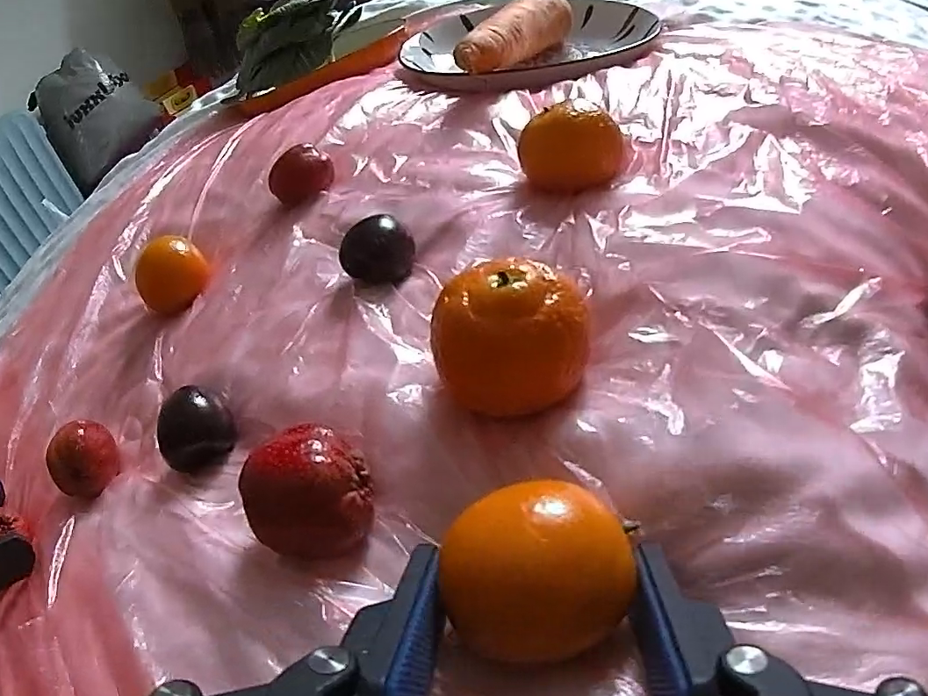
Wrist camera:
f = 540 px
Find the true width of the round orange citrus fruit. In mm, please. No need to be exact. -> ~38 mm
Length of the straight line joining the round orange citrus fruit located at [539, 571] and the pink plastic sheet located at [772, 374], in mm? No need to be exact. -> ~85 mm
